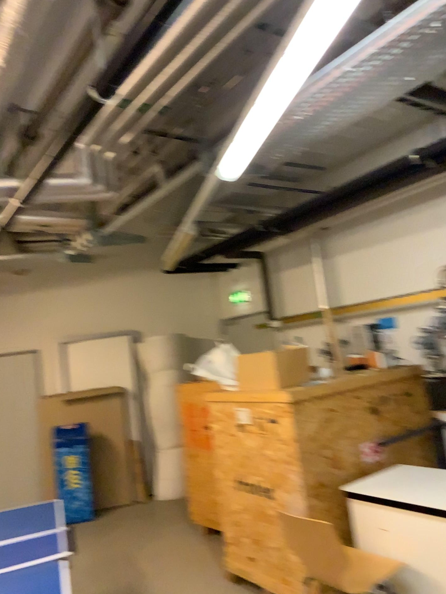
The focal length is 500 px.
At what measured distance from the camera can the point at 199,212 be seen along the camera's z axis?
13.0 ft

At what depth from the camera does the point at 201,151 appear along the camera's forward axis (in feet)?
14.9

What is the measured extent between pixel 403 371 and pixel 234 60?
2429 millimetres

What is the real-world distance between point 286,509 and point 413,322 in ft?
7.39

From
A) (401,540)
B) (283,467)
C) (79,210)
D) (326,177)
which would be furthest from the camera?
(79,210)

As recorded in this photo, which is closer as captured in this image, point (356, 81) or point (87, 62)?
point (356, 81)

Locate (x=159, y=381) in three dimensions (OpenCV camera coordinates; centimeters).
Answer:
(-63, 84, 499)

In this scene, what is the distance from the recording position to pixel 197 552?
4.21m

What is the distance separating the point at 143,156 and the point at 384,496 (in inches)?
120

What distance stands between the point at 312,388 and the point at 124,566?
7.45ft

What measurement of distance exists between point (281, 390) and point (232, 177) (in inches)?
58.0

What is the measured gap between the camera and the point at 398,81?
2.54 meters

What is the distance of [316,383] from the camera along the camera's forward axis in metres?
3.38

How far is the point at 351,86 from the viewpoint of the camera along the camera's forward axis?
2.54 metres

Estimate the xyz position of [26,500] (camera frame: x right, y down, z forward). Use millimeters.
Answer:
(-1617, 1673, 4113)

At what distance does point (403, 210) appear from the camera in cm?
454

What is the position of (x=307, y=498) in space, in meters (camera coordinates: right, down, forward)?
(0.54, 1.29, 3.21)

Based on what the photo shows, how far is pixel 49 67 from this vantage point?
2540 millimetres

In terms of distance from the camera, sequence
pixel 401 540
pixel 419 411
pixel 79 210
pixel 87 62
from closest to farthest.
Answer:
pixel 401 540 → pixel 87 62 → pixel 419 411 → pixel 79 210

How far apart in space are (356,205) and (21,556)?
3.43m

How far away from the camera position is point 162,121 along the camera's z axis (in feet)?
11.6

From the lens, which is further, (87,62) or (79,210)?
(79,210)

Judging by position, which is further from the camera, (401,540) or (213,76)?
(213,76)
